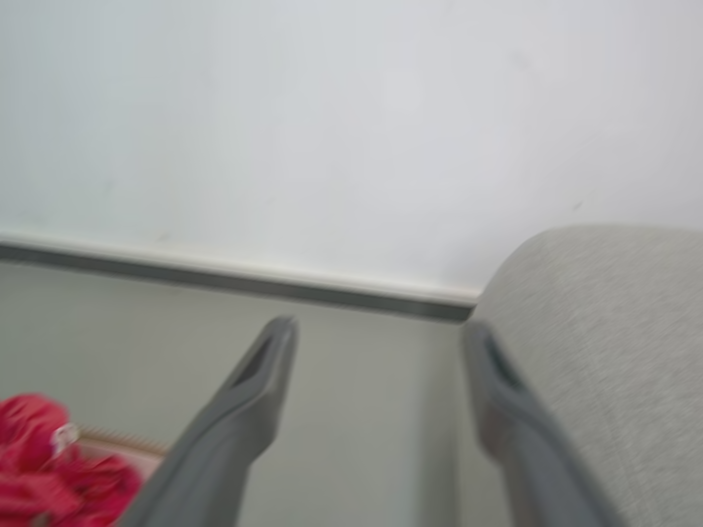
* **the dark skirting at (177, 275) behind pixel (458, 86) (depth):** 25 centimeters
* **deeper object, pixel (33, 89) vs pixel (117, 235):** pixel (117, 235)
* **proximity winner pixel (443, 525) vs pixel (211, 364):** pixel (443, 525)
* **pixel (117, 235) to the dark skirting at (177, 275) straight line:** 12 centimeters
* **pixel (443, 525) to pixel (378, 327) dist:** 36 centimeters
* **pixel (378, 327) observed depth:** 76 centimeters
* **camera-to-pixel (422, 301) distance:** 75 centimeters
